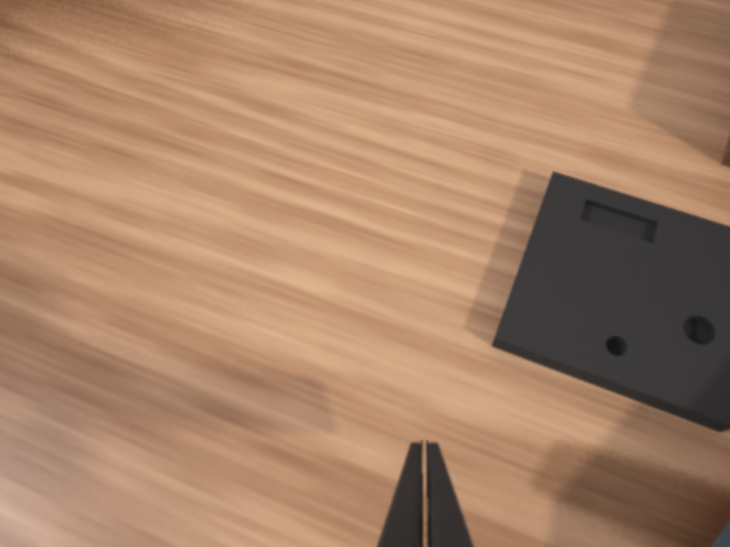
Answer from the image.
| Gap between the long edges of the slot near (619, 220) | 10mm |
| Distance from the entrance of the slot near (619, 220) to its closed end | 3mm |
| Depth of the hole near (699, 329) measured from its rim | 5mm |
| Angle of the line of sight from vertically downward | 26° |
